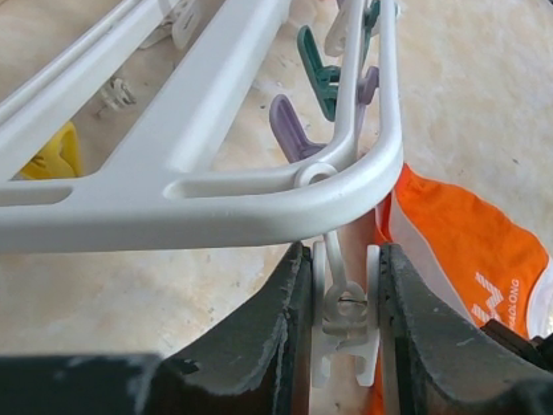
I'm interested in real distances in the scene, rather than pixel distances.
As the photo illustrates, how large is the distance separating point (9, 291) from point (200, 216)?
0.581ft

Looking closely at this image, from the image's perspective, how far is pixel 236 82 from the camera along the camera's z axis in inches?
7.78

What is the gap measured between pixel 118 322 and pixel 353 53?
0.178 meters

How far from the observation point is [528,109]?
0.535 metres

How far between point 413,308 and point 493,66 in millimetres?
500

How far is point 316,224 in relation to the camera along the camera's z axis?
0.423 ft

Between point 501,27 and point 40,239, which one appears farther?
point 501,27

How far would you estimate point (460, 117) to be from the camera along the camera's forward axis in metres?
0.478

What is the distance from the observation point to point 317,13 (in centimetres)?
44.0

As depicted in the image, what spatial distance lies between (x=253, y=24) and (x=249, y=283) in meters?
0.153

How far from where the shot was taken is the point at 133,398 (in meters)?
0.039

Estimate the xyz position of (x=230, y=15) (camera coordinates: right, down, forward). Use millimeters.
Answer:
(-19, -79, 237)

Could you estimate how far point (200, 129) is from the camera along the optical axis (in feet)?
0.559

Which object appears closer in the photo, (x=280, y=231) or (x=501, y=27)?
(x=280, y=231)

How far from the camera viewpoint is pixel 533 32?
599mm

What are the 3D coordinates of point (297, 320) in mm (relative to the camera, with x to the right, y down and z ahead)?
(4, 22, 112)

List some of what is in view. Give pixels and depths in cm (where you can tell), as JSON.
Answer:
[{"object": "hanger", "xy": [174, 178]}, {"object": "white clothespin", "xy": [346, 317], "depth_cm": 14.2}]
